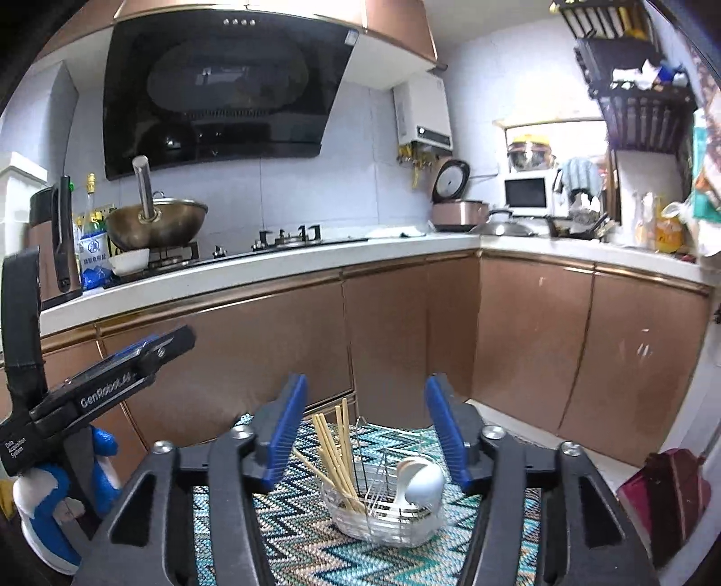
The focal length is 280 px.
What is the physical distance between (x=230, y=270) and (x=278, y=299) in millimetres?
125

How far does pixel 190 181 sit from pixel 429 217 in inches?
50.35

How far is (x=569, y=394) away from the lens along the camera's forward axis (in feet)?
2.48

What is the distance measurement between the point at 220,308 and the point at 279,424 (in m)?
0.48

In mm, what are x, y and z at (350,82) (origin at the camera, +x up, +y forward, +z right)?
(1162, 1091, -84)

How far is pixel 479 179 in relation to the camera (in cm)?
142.5

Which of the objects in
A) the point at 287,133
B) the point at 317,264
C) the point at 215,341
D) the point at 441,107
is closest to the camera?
the point at 215,341

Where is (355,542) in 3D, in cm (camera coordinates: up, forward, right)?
(-31.7, 27.6, -1.6)

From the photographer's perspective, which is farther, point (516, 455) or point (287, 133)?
point (287, 133)

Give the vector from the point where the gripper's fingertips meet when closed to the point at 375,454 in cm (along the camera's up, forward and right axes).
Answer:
(-22.4, 31.4, 1.4)

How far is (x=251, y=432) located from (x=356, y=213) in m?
1.30

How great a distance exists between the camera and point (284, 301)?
57.6 cm

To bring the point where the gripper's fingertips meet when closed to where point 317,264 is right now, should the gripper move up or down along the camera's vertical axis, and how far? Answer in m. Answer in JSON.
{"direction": "up", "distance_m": 0.129}

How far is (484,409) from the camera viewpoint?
3.596 feet

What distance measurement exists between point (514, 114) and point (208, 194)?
1.61m

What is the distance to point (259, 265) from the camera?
0.52m

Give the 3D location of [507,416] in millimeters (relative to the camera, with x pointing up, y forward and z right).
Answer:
(-461, 1000, 592)

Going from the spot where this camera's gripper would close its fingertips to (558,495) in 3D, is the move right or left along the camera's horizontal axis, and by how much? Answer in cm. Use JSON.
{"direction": "right", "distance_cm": 5.7}

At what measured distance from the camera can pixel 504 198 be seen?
4.329ft

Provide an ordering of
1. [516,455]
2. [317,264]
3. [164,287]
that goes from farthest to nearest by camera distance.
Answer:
[317,264]
[164,287]
[516,455]

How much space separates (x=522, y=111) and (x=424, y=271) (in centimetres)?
124.1

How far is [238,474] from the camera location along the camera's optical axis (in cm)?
6.3

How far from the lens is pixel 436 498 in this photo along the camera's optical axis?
0.756ft

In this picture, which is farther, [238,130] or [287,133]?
[287,133]

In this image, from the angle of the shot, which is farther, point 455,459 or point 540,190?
point 540,190

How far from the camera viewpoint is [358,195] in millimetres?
1277

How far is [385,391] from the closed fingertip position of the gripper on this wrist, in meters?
0.73
